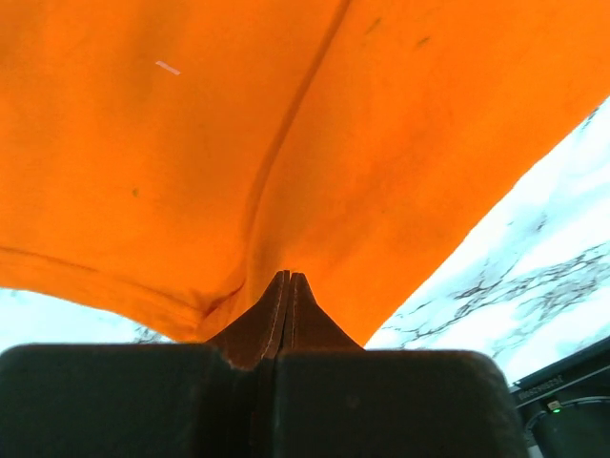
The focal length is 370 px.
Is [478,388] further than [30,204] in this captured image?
No

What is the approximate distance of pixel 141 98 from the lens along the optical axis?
12.6 centimetres

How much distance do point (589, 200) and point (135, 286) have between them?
0.207 m

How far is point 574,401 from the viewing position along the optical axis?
0.246 meters

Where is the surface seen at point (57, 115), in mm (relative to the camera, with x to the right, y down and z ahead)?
(-86, -41, 128)

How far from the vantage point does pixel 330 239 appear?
0.150 meters

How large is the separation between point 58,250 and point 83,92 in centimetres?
7.4

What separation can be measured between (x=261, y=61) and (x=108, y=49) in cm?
4.8

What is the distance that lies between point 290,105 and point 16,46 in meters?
0.086

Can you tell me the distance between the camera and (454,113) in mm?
127

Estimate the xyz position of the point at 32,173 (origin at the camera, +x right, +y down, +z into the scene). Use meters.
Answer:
(-0.104, -0.023, 0.139)

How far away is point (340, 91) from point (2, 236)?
15.0 centimetres

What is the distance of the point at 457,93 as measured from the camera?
0.405 ft

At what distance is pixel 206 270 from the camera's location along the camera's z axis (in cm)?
16.7

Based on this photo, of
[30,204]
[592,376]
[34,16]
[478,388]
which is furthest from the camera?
[592,376]

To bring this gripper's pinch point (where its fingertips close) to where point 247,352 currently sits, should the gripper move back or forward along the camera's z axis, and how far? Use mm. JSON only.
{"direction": "back", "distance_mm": 77}

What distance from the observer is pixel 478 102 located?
0.408 feet

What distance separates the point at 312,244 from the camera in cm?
15.1

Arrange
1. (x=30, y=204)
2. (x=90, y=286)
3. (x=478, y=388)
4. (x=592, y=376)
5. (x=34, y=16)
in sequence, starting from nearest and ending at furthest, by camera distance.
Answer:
1. (x=478, y=388)
2. (x=34, y=16)
3. (x=30, y=204)
4. (x=90, y=286)
5. (x=592, y=376)

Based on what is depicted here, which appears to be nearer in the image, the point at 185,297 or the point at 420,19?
the point at 420,19

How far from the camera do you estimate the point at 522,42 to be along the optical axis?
0.115 m

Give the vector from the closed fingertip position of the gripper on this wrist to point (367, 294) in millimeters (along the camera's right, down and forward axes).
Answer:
(33, 8, 16)

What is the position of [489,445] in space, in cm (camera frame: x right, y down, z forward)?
(1.4, 1.6, 2.9)

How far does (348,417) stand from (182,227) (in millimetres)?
140

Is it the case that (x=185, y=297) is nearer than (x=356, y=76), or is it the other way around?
(x=356, y=76)

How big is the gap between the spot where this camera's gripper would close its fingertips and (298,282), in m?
0.020

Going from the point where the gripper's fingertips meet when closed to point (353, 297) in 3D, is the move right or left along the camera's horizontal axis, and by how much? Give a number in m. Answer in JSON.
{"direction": "right", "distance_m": 0.027}
